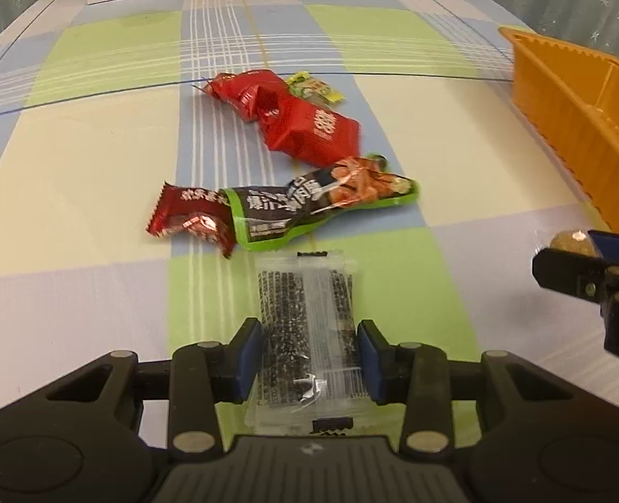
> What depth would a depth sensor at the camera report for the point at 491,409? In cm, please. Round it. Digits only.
8
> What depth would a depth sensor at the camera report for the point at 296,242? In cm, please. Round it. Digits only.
22
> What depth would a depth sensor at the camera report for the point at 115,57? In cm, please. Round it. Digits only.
32
